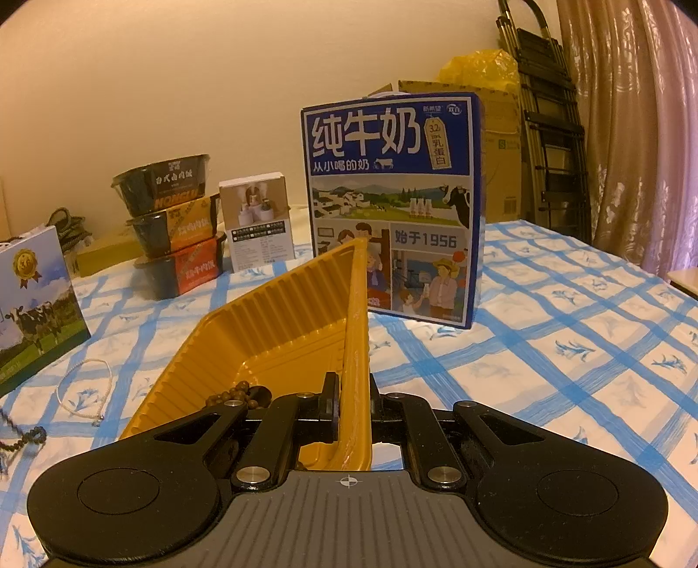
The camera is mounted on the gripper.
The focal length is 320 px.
Please compare the point at column 527, row 286 and the point at column 390, row 386 and say which is nearer to the camera.
Answer: The point at column 390, row 386
Tell me how far into the scene the point at column 527, row 509 sits, measured from the camera.
Answer: 4.3 cm
What's the distance to the point at column 265, row 185 from the camera position?
Answer: 59.5 cm
How distant is the point at column 527, row 509 from the point at column 227, row 64?
Answer: 134.5 cm
Please determine how far apart the point at column 370, row 135 and the point at column 471, row 179 are.
Answer: 12.7 cm
For this image, is the point at column 370, row 135 less than 60 cm away from the camera? Answer yes or no.
Answer: Yes
Is the point at column 471, row 179 more in the foreground than the point at column 227, row 64? Answer yes or no.
Answer: Yes
